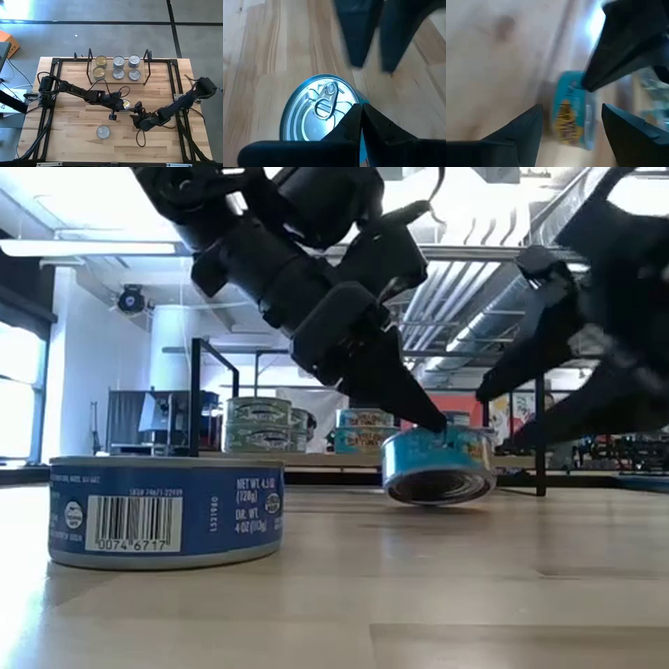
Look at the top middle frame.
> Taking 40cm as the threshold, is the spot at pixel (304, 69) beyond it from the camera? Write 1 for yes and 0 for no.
0
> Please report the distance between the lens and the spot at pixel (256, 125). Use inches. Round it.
7
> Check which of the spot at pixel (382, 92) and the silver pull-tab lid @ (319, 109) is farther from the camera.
spot at pixel (382, 92)
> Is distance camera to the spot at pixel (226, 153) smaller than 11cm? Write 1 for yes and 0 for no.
0
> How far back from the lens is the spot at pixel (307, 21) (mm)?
260
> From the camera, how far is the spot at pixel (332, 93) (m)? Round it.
0.13
